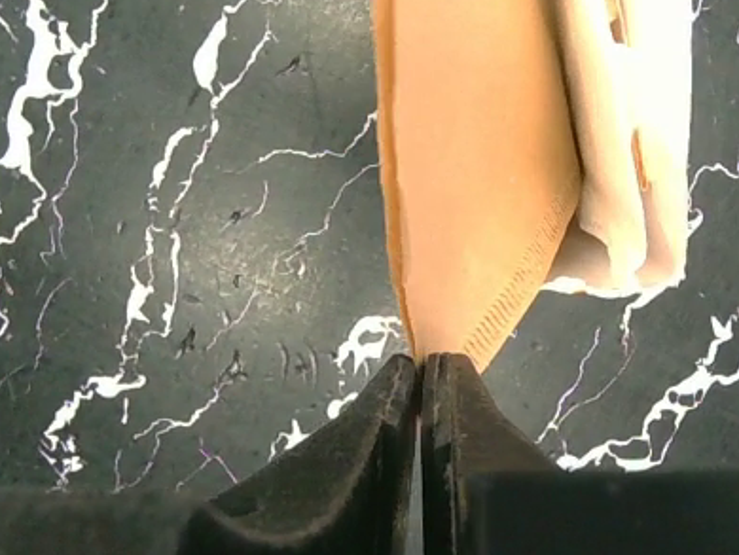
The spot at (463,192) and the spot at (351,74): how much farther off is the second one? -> 14.0 centimeters.
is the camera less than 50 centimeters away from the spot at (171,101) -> Yep.
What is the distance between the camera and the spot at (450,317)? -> 14.6 centimeters.
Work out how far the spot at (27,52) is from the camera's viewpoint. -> 28.6 centimeters.
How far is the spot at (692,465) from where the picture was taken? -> 32.2 centimeters.
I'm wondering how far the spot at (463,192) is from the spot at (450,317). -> 2.5 centimeters.
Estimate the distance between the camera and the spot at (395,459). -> 9.6 centimeters.
